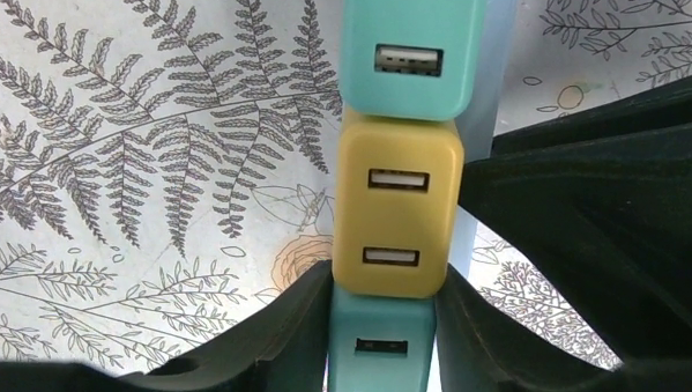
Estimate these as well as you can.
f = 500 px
camera-to-point at (75, 320) distance	22 cm
nearer item, the point at (109, 140) vs the point at (133, 364)	the point at (109, 140)
z offset the point at (327, 312) from the point at (252, 347)	4 cm
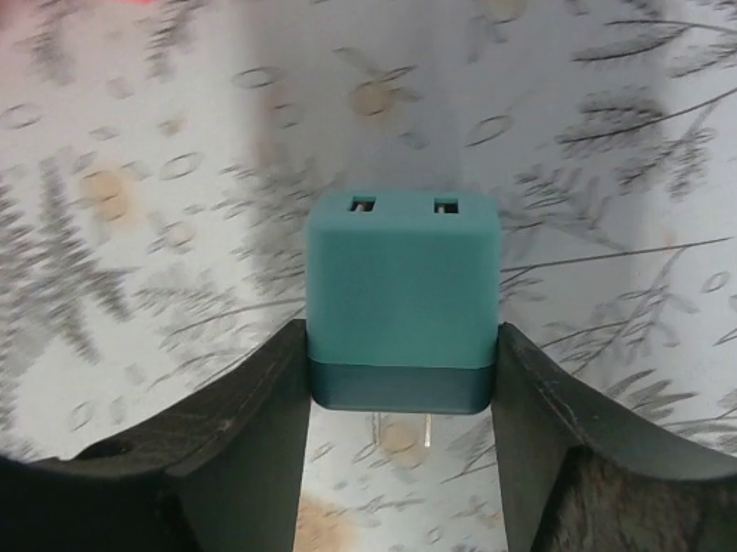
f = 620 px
camera-to-point at (711, 385) distance	16 cm
nearer item, the point at (593, 502) vs the point at (115, 173)	the point at (593, 502)
